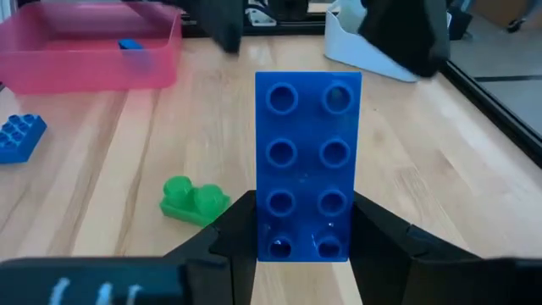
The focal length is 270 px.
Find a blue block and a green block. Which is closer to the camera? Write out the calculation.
Blue block: pixel (307, 101), depth ≈ 8.2 cm
Green block: pixel (192, 204), depth ≈ 26.3 cm
Comparison: 8.2 < 26.3
Answer: blue block
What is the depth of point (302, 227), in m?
0.09
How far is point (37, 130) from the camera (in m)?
0.34
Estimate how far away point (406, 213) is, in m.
0.29
